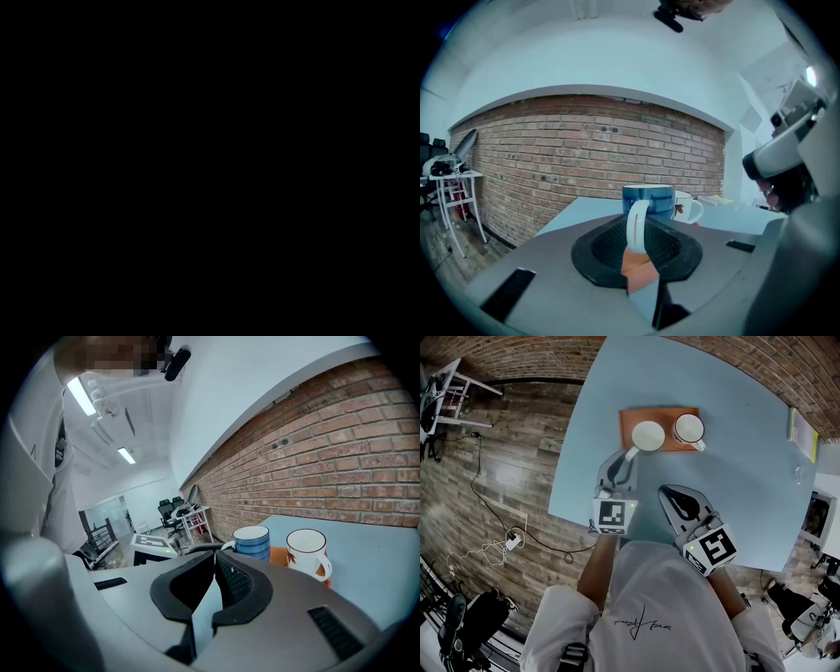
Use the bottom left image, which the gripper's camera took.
<question>Measure the point at column 299, row 449 to the blue cup @ column 253, row 541, straight line. In m, please. Format: JSON</question>
<answer>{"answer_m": 0.54}</answer>
<question>Measure the point at column 166, row 479 to the point at column 181, row 489, straight line. In m, please. Format: JSON</question>
<answer>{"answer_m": 0.93}</answer>
<question>Measure the point at column 165, row 476 to the point at column 220, row 412, straight line. In m, please. Format: JSON</question>
<answer>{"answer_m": 4.08}</answer>
<question>Measure the point at column 246, row 488 to the point at column 159, row 418, straight line. In m, please. Format: JSON</question>
<answer>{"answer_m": 2.73}</answer>
